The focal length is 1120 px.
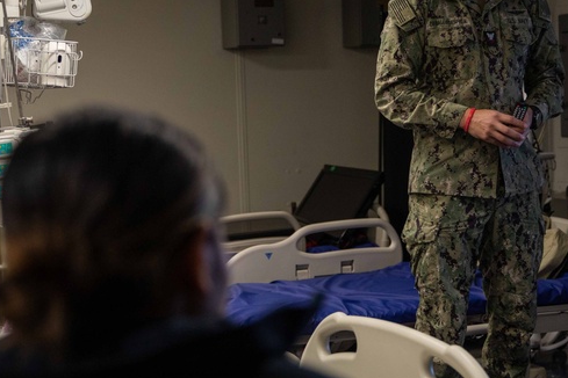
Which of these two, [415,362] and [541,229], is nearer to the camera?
[415,362]

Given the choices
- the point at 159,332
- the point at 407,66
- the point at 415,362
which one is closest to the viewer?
the point at 159,332

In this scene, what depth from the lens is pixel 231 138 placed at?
26.2 feet

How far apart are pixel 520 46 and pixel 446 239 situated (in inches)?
27.2

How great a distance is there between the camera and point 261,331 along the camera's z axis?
0.87 metres

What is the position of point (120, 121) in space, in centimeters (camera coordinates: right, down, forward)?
(-13, -6, 92)

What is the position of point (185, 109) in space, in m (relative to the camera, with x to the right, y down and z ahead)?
(-0.68, -0.55, 7.83)

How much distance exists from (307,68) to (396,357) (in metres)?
6.11

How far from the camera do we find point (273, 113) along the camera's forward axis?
26.6 ft

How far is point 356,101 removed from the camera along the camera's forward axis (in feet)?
27.4

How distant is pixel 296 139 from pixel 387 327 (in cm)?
601

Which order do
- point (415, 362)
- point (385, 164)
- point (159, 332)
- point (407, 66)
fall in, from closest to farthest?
point (159, 332) < point (415, 362) < point (407, 66) < point (385, 164)

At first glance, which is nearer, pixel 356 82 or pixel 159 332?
pixel 159 332

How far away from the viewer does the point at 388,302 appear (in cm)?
464

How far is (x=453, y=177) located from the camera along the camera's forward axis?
11.8 ft

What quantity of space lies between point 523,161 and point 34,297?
2931mm

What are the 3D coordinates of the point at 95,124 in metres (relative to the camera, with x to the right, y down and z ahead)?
(-0.15, -0.05, 0.92)

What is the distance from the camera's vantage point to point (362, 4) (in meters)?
7.99

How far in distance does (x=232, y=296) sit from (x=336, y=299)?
453 mm

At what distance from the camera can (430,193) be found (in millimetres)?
3644

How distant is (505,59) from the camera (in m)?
3.64

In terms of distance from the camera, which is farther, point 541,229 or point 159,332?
point 541,229

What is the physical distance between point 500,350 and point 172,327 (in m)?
3.04
